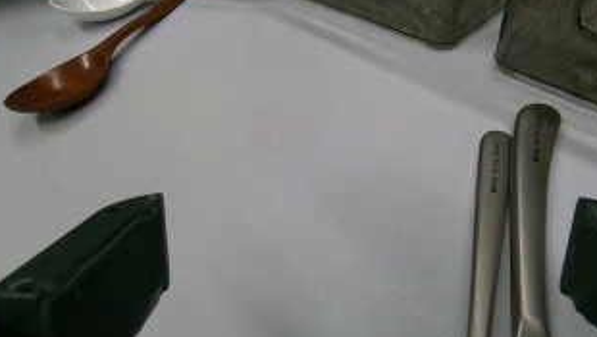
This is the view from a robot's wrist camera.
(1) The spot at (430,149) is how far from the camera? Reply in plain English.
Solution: The spot at (430,149) sits 18.1 cm from the camera.
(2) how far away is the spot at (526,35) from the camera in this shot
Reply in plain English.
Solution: Relative to the camera, the spot at (526,35) sits at a depth of 18.7 cm.
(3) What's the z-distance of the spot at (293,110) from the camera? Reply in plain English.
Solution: From the lens, the spot at (293,110) is about 21.7 cm away.
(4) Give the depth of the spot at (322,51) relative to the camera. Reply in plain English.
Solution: The camera sees the spot at (322,51) at a depth of 25.2 cm.
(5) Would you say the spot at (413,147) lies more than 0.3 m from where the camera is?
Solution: no
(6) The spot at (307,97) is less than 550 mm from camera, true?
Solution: yes
